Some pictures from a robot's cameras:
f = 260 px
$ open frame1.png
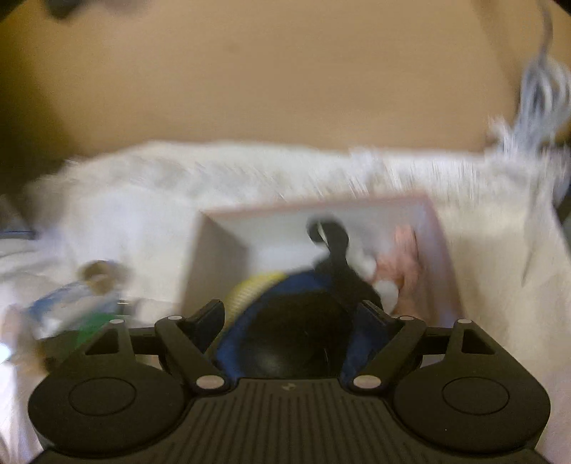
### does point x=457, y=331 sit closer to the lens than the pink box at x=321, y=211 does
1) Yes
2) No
1

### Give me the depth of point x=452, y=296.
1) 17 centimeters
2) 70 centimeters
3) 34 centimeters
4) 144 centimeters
1

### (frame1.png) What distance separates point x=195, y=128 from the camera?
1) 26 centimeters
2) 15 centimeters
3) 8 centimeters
1

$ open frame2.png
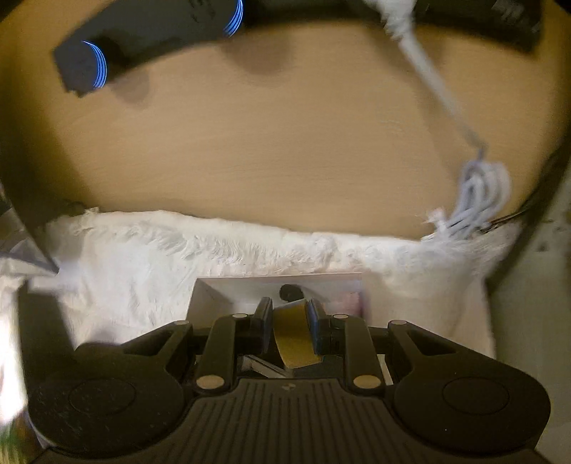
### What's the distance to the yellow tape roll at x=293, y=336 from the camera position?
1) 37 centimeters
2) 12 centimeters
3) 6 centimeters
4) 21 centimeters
2

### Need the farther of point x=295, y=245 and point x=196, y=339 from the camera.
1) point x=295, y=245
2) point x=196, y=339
1

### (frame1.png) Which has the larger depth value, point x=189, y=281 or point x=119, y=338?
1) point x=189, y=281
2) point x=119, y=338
1

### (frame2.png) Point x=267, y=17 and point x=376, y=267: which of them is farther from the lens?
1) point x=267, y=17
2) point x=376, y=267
2

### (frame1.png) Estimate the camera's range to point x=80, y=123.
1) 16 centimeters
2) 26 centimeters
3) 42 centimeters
2

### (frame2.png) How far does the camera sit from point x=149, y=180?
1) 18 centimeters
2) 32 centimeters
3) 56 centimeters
2

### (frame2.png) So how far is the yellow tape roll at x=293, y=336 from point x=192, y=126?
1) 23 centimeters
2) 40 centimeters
1

